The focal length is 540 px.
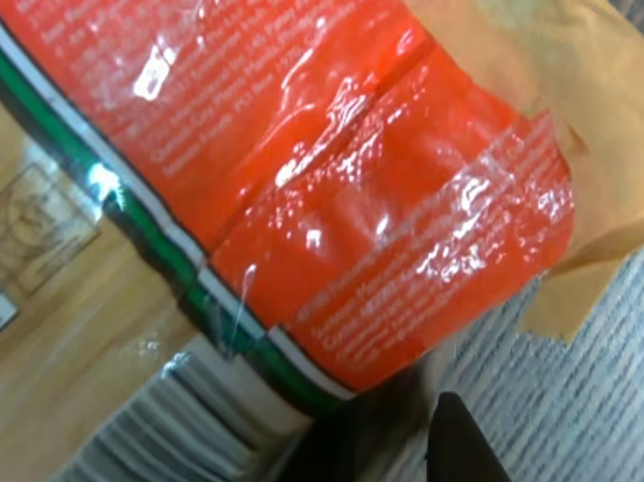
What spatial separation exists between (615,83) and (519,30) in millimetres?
17

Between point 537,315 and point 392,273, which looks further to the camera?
point 537,315

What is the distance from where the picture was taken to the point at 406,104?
0.064 metres

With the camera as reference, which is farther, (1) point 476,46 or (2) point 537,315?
(2) point 537,315

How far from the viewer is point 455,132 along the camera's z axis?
6.4 cm

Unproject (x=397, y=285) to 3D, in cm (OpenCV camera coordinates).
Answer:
(1.0, 0.5, 6.6)

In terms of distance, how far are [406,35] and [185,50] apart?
26 mm

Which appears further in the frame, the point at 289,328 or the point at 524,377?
the point at 524,377

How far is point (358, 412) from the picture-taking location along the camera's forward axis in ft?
0.335

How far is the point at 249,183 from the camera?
0.214 feet

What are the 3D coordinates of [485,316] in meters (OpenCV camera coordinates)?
(0.031, 0.014, 0.098)

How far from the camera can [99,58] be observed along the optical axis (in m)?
0.064

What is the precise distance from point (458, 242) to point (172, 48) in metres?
0.041

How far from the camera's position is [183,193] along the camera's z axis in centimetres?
6.5

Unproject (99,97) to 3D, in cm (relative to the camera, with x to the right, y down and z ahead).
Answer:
(-2.5, -1.7, 6.5)

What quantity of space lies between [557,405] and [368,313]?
5.7 cm

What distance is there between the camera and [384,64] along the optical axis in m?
0.063

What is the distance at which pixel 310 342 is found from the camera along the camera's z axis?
67mm

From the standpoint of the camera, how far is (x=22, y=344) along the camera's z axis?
0.069 metres

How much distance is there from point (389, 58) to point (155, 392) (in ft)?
0.162

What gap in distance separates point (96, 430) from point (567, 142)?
7.3 cm
